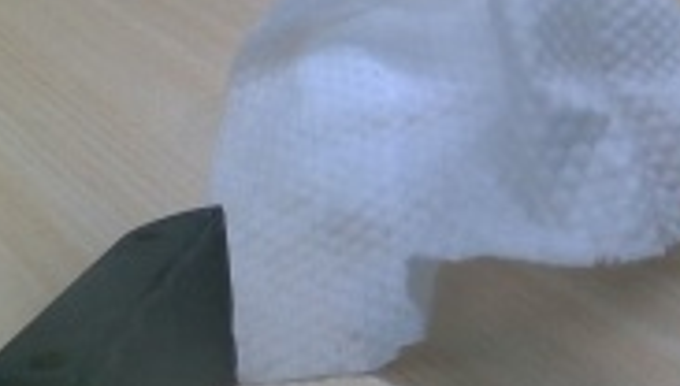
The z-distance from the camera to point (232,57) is 0.21 m.
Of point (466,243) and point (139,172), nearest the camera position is point (466,243).
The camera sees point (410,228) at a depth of 0.16 m.
